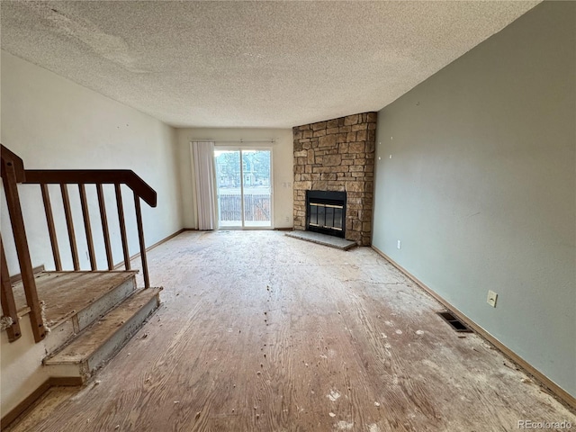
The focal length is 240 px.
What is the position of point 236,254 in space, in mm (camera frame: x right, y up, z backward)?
(-852, -630, -3883)

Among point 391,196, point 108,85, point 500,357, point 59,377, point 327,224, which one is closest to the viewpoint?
point 59,377

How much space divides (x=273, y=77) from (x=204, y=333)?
2.50 metres

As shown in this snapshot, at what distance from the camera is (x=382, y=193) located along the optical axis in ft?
12.4

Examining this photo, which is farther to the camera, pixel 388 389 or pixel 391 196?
pixel 391 196

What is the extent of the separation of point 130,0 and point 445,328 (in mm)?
3175

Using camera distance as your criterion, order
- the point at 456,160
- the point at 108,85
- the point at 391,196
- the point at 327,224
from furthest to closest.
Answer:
the point at 327,224
the point at 391,196
the point at 108,85
the point at 456,160

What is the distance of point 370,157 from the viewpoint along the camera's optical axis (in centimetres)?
403

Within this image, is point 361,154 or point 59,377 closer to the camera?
point 59,377

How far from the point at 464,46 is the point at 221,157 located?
178 inches

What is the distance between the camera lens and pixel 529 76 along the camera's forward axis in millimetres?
1483

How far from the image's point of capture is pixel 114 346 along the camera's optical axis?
167 cm

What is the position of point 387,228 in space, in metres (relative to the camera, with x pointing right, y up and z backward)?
(1.52, -0.19, -3.60)

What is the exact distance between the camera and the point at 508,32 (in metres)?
1.61

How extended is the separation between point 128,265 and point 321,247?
297 cm

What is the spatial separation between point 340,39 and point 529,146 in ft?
4.79

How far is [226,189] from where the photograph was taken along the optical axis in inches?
215

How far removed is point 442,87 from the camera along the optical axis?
2281 millimetres

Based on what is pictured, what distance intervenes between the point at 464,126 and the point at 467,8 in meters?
0.88

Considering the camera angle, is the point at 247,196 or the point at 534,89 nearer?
the point at 534,89

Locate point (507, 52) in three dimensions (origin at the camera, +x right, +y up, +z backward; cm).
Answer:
(151, 113, -163)

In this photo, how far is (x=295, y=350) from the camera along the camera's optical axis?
171cm

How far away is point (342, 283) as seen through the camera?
2807 mm
